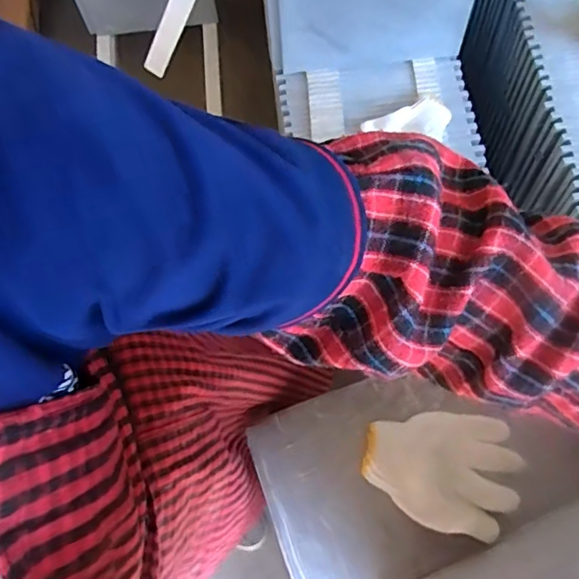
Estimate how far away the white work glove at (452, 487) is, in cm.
59.6
